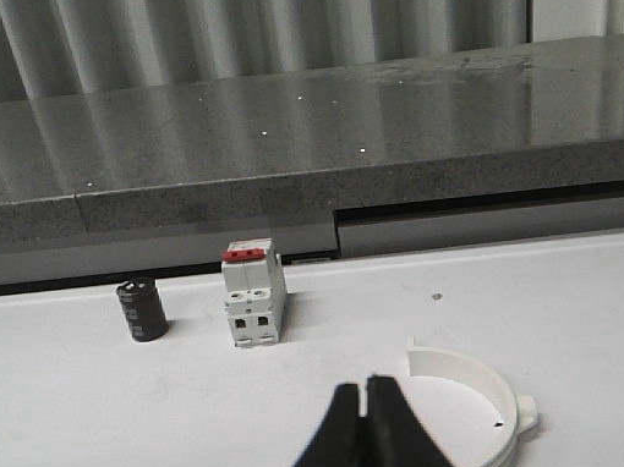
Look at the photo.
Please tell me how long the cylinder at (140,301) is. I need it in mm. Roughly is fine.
52 millimetres
